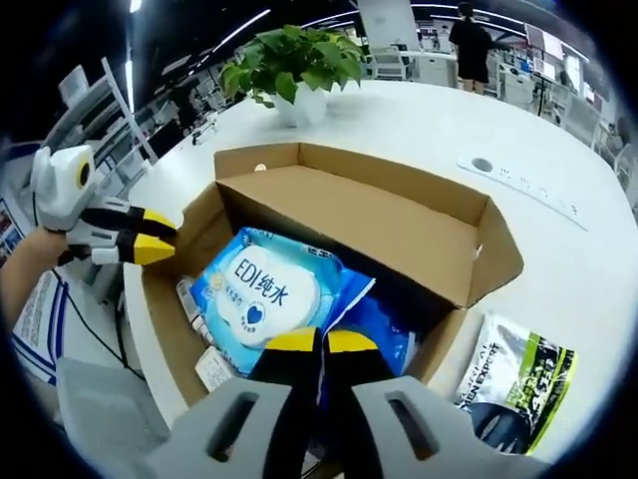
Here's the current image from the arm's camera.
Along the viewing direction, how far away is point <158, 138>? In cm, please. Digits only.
171.5
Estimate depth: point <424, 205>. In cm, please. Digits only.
22.4
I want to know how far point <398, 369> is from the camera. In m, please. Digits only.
0.104
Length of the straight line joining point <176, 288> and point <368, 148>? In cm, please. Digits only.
39.0
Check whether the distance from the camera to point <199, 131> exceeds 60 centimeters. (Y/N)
Y
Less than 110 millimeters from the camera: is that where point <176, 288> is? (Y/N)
N
